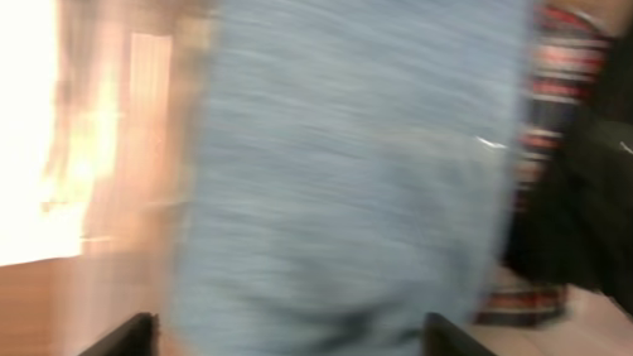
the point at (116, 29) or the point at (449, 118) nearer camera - The point at (449, 118).
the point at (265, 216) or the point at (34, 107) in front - The point at (265, 216).
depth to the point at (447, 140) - 0.198 m.
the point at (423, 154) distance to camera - 0.196 m.
